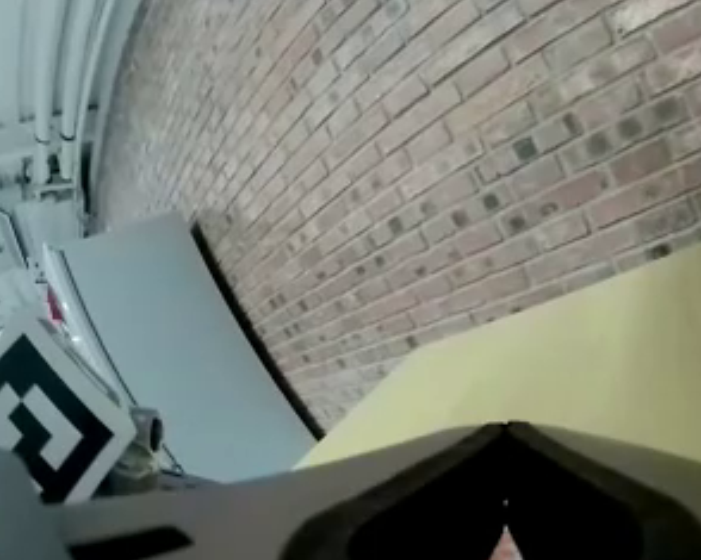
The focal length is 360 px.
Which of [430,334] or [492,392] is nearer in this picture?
[492,392]

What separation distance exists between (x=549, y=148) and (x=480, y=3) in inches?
12.43

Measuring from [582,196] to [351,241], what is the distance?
2.045ft

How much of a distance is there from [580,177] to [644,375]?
45.6cm

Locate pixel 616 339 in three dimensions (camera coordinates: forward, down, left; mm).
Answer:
(276, 65, -246)

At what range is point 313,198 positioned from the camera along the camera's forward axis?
1.045m

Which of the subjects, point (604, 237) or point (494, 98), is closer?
point (604, 237)

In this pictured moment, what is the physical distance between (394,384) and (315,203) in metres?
0.614

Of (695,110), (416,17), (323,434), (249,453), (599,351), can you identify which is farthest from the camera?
(323,434)

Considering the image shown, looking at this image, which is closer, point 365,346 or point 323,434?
point 365,346

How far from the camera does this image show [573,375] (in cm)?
27.9

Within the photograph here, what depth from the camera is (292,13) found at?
856 millimetres

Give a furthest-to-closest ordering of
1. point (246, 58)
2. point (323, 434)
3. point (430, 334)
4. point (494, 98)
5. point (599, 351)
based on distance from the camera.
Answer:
point (323, 434), point (246, 58), point (430, 334), point (494, 98), point (599, 351)

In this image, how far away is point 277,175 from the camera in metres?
1.119

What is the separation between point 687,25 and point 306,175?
96.2 cm

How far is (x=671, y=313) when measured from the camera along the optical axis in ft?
0.789

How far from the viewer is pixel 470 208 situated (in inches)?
28.13

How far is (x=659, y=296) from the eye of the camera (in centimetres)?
27.9

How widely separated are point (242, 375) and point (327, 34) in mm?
1229

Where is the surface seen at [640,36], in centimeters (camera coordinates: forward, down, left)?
(36.1, -40.0, -42.5)

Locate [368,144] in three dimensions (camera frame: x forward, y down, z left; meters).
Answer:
(0.838, -0.320, -0.029)

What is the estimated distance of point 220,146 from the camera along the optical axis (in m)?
1.290

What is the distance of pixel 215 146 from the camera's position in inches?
51.72
